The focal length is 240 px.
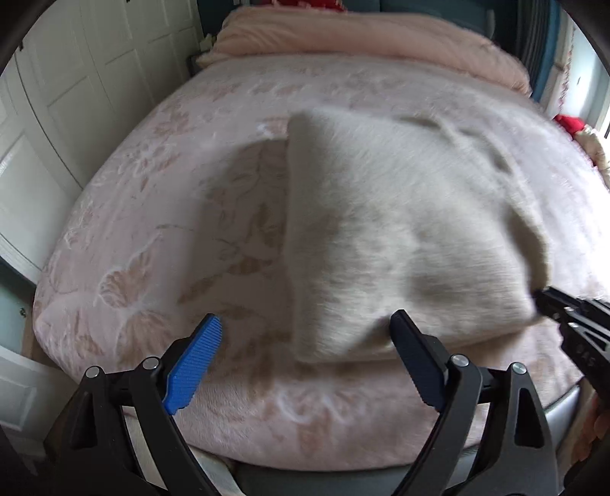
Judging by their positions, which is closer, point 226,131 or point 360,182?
point 360,182

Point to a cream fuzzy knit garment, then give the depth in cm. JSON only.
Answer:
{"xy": [400, 237], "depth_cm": 11.6}

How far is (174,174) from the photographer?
0.801 ft

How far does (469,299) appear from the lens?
0.359 ft

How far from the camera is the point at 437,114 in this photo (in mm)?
335

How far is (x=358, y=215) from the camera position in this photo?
0.117 metres

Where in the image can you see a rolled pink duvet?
(381, 42)

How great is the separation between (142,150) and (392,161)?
1.216ft

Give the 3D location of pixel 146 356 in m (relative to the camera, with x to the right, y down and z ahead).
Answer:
(-0.118, 0.078, 0.134)

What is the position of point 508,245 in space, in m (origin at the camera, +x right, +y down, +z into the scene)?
(0.140, -0.004, 0.119)

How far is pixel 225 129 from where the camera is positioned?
29.6 cm

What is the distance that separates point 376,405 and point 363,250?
0.325 ft

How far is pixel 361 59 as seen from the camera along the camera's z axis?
0.573 m

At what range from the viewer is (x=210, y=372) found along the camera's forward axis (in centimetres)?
13.2

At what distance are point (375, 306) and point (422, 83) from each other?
0.637 meters

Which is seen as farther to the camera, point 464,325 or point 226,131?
point 226,131

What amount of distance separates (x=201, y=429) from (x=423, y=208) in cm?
19.5

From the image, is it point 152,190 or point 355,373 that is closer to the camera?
point 355,373

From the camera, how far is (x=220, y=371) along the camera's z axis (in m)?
0.133
